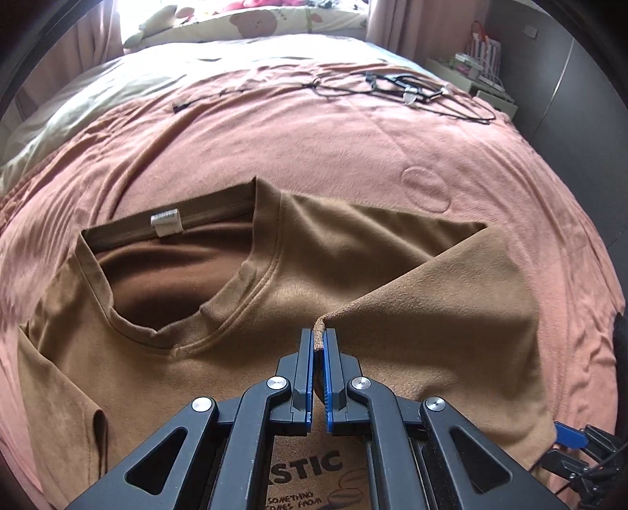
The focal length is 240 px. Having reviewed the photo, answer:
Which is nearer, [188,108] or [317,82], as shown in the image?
[188,108]

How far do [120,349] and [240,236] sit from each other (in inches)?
5.00

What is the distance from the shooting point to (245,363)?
0.440 ft

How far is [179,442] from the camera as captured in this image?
0.176 feet

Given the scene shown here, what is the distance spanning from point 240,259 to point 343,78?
38.2 cm

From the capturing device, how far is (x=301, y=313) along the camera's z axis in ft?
0.474

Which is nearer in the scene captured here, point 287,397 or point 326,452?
point 287,397

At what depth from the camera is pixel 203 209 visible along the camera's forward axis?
16.8 centimetres

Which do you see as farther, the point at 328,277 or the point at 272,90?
the point at 272,90

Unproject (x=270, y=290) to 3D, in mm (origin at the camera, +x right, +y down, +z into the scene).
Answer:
(-28, 11, 148)

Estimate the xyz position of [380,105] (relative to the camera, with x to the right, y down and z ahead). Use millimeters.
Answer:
(91, -236, 271)

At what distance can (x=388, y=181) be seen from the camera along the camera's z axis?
197mm

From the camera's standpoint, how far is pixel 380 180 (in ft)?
0.647

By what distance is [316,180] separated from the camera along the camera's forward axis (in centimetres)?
19.2

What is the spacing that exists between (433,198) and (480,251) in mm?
71

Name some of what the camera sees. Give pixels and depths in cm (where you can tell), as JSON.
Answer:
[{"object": "single white tag", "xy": [167, 222], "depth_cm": 16.0}, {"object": "pale bedside cabinet", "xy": [457, 75]}, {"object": "salmon-pink blanket", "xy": [353, 149], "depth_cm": 21.3}]

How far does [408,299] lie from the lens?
132 millimetres

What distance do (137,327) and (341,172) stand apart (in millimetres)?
201
